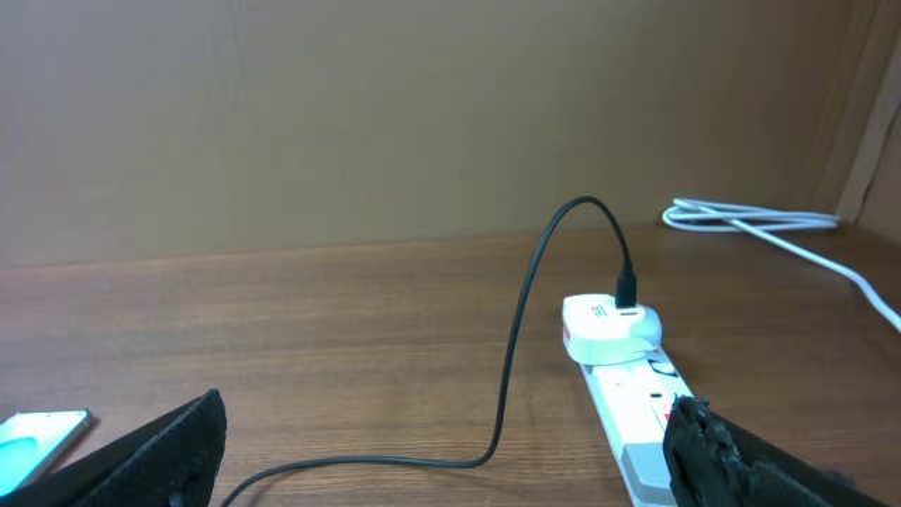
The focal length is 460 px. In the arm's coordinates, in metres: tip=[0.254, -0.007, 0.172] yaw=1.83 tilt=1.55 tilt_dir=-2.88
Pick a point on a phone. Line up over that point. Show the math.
Phone: at (34, 437)
Spot straight below the gripper: below the picture
Offset right in the picture ~ -0.318 m
Offset up in the picture ~ 0.170 m
Picture right, in the arm's axes = (cos(yaw), sin(yaw)) = (cos(1.83), sin(1.83)) = (-0.256, 0.967)
Picture up, in the arm's axes = (-sin(yaw), cos(yaw)) = (-0.967, -0.256)
Move = offset right * picture right + offset up * picture up = -0.318 * (-0.256, 0.967) + 0.170 * (-0.967, -0.256) = (-0.083, -0.351) m
New position = tip + move = (0.254, -0.007) + (-0.083, -0.351) = (0.171, -0.358) m
Distance to move = sqrt((-0.083)**2 + (-0.351)**2) = 0.361 m
Lined up already (within 0.02 m)? 0.361 >= 0.02, so no
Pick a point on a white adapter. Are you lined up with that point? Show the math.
White adapter: at (610, 324)
Spot straight below the gripper: below the picture
Offset right in the picture ~ 0.111 m
Offset up in the picture ~ 0.208 m
Picture right, in the arm's axes = (cos(yaw), sin(yaw)) = (cos(1.83), sin(1.83)) = (-0.256, 0.967)
Picture up, in the arm's axes = (-sin(yaw), cos(yaw)) = (-0.967, -0.256)
Move = offset right * picture right + offset up * picture up = 0.111 * (-0.256, 0.967) + 0.208 * (-0.967, -0.256) = (-0.230, 0.054) m
New position = tip + move = (0.254, -0.007) + (-0.230, 0.054) = (0.024, 0.047) m
Distance to move = sqrt((-0.230)**2 + 0.054**2) = 0.236 m
Lined up (within 0.02 m)? 0.236 >= 0.02, so no
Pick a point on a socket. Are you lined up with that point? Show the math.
Socket: at (635, 402)
Spot straight below the gripper: below the picture
Offset right in the picture ~ 0.117 m
Offset up in the picture ~ 0.161 m
Picture right, in the arm's axes = (cos(yaw), sin(yaw)) = (cos(1.83), sin(1.83)) = (-0.256, 0.967)
Picture up, in the arm's axes = (-sin(yaw), cos(yaw)) = (-0.967, -0.256)
Move = offset right * picture right + offset up * picture up = 0.117 * (-0.256, 0.967) + 0.161 * (-0.967, -0.256) = (-0.186, 0.072) m
New position = tip + move = (0.254, -0.007) + (-0.186, 0.072) = (0.068, 0.065) m
Distance to move = sqrt((-0.186)**2 + 0.072**2) = 0.199 m
Lined up (within 0.02 m)? 0.199 >= 0.02, so no
